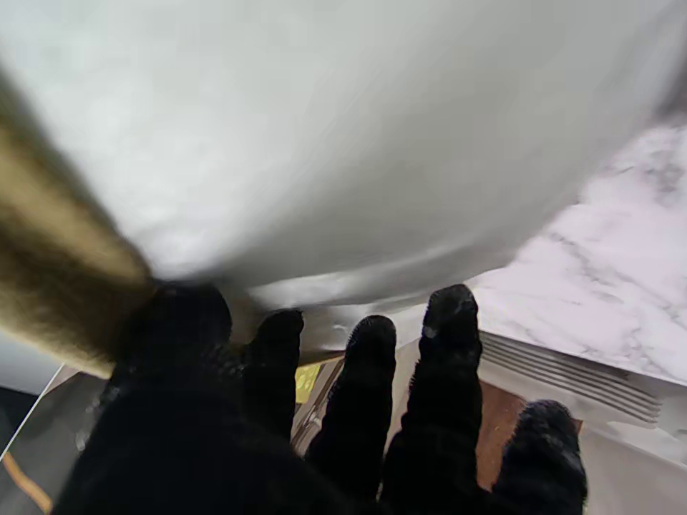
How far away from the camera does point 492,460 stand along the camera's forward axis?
0.437 meters

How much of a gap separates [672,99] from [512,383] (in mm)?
405

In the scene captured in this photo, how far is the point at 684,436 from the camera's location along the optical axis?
1.227 ft

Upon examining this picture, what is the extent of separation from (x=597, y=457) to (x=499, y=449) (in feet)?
0.307

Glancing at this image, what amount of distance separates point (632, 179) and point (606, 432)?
1.136 ft

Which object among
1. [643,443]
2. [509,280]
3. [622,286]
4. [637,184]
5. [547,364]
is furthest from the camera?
[547,364]

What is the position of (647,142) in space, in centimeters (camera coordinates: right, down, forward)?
(11.6, -4.4, 15.4)

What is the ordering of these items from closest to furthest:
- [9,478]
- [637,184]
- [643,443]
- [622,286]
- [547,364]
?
[637,184] → [622,286] → [643,443] → [547,364] → [9,478]

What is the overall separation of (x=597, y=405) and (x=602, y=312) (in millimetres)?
181

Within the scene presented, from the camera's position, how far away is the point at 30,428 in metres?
0.883

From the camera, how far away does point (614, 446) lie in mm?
395

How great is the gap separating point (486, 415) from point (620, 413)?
13.3 centimetres

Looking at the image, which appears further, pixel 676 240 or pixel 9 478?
pixel 9 478

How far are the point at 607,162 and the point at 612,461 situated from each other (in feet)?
1.190

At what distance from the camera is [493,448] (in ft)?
1.453

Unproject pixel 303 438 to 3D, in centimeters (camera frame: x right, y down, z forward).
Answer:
(-5.9, 26.9, 56.9)

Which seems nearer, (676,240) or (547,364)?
(676,240)

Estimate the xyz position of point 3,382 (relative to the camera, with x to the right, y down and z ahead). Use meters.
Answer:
(-4.024, 1.472, 4.358)

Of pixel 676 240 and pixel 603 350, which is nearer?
pixel 676 240

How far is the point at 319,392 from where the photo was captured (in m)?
0.600

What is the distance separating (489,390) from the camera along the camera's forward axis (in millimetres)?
479

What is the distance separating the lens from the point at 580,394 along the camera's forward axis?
1.413 feet

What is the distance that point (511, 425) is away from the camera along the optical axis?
1.461 feet
